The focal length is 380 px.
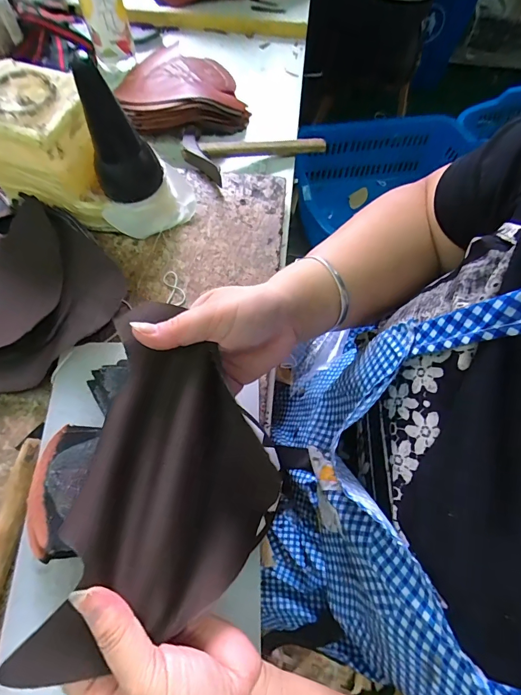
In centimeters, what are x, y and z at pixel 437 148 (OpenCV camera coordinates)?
(55.4, -62.4, 119.3)

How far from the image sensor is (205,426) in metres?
0.236

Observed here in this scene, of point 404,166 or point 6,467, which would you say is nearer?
point 6,467

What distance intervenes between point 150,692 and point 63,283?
14.25 inches

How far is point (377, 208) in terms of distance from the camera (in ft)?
1.097

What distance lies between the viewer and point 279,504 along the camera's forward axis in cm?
43.8

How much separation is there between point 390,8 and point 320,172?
0.412m

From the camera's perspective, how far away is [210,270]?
1.485 feet

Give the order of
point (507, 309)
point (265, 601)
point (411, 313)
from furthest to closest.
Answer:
point (265, 601) > point (411, 313) > point (507, 309)

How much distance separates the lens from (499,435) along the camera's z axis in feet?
0.601

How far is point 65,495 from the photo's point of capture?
0.301 m

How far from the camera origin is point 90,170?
427mm

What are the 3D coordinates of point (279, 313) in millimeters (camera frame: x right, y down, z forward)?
(13, -23, 259)

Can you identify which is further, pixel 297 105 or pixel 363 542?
pixel 297 105

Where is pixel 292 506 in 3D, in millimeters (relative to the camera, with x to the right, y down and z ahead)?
(36, 181, 433)

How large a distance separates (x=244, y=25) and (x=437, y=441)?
2.624 ft

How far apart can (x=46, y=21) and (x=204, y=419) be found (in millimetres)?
756

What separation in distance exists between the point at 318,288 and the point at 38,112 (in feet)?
1.107

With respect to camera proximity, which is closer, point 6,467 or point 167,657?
point 167,657

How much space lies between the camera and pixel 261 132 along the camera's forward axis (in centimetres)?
85.0

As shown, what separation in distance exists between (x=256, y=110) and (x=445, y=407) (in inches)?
30.90

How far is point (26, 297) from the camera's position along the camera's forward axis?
0.395m

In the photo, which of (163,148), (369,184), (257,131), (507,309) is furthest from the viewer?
(369,184)
